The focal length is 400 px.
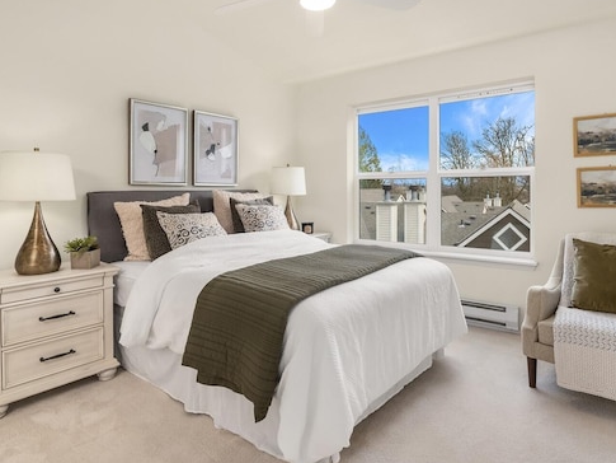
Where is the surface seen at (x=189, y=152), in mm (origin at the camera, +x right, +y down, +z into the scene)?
(-1100, -745, 3769)

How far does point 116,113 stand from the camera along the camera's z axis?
10.6ft

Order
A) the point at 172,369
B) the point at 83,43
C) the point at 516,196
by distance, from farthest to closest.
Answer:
the point at 516,196 → the point at 83,43 → the point at 172,369

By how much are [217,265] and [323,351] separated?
1.00 meters

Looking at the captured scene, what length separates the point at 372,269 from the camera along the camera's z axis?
236 cm

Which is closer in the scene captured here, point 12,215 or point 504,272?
point 12,215

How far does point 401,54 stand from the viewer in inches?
148

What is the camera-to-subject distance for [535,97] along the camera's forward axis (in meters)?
3.24

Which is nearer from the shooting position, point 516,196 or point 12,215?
point 12,215

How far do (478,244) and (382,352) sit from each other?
2200 millimetres

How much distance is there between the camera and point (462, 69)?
359 cm

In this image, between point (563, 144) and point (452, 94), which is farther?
point (452, 94)

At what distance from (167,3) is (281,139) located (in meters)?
1.80

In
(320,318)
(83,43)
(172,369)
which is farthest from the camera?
(83,43)

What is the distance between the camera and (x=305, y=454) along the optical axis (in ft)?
5.39

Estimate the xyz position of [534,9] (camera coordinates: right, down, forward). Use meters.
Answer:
(1.68, -1.65, 2.86)

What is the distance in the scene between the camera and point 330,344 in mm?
1688

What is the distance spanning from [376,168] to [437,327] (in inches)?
90.3

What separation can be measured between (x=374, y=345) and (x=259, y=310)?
0.60 m

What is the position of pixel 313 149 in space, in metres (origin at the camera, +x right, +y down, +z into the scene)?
(0.07, -0.99, 4.78)

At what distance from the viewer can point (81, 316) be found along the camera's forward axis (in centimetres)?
257

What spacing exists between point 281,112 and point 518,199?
9.02 ft

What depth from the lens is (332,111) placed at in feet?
15.0
